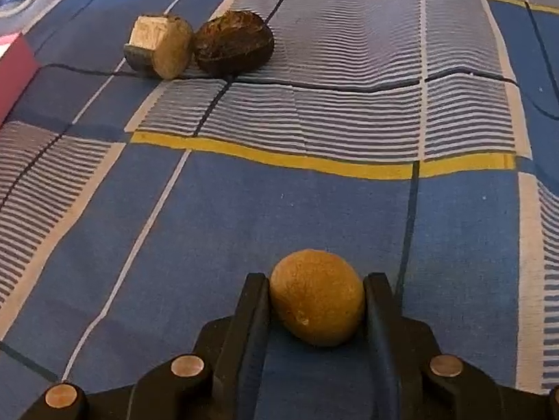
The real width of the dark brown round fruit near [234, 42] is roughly 3.9 cm.
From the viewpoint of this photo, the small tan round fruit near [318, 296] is 10.6 cm away.
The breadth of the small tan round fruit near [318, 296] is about 2.5 cm.
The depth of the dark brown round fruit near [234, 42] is 19.6 cm.
